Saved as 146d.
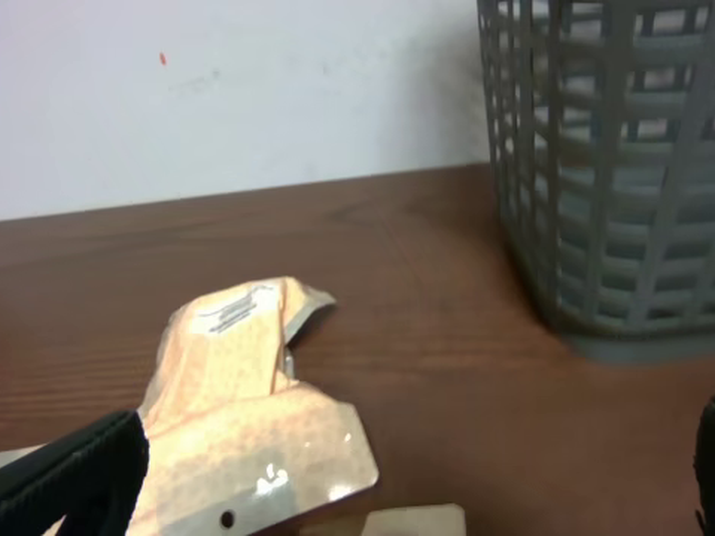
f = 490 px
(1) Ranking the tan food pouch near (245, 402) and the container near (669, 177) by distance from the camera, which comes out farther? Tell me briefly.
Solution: That's the tan food pouch.
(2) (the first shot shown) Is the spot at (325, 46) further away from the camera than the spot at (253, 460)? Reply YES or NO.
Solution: YES
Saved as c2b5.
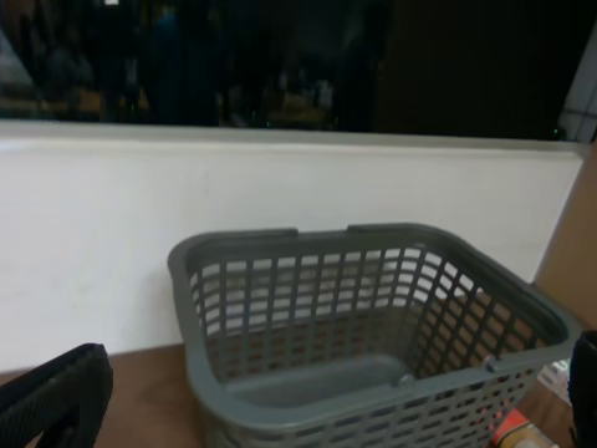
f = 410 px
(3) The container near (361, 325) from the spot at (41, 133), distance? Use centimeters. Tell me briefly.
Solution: Close to 55.0cm.
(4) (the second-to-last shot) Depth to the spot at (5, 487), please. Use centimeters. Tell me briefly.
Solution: Approximately 6.6cm.
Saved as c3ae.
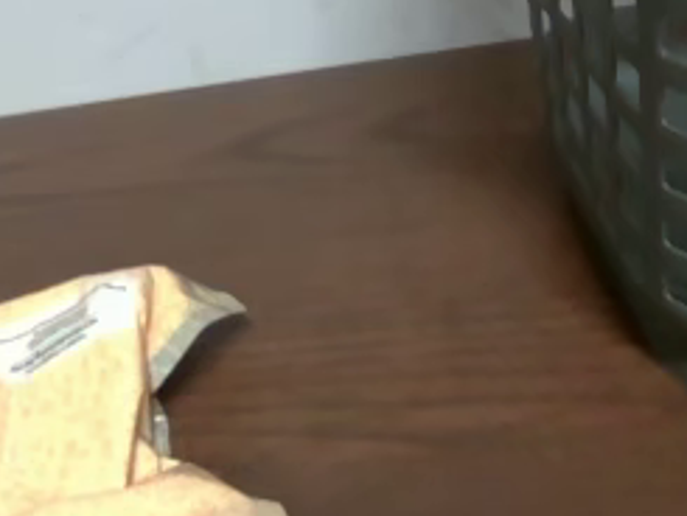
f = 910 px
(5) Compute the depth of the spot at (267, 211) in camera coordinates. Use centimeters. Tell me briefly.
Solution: Estimated at 47.5cm.
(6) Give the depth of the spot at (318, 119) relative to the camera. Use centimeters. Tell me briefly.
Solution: That's 55.5cm.
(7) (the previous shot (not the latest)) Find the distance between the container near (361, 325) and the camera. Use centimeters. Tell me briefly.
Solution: The depth is 68.8cm.
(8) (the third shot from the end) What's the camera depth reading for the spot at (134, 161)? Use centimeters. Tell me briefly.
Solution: Approximately 60.1cm.
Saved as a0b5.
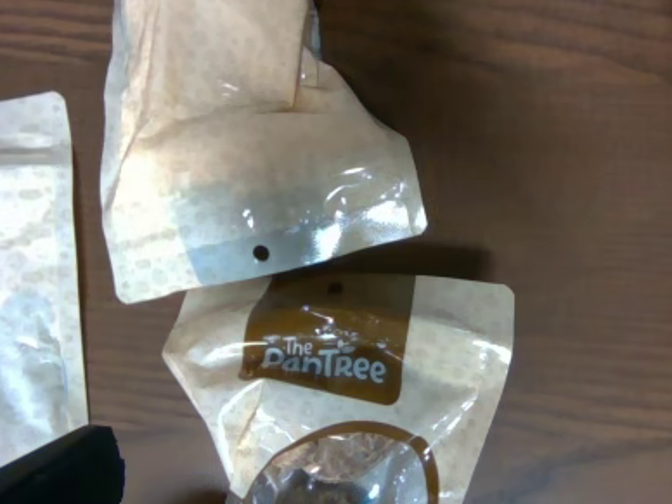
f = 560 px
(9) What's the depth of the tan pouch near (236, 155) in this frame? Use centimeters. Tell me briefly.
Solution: About 25.3cm.
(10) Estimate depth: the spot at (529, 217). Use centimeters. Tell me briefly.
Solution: Close to 27.7cm.
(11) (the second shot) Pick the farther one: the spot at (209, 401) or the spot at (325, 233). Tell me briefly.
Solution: the spot at (325, 233)
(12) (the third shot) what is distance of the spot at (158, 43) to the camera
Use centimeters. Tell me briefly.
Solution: I'd say 59.5cm.
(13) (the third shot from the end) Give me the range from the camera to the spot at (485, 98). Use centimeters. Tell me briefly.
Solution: Close to 83.7cm.
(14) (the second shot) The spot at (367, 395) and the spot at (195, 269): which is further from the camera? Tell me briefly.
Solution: the spot at (195, 269)
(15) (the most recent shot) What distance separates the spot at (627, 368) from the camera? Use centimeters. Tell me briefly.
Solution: Close to 26.7cm.
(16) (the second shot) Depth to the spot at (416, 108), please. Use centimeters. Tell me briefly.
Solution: Estimated at 78.6cm.
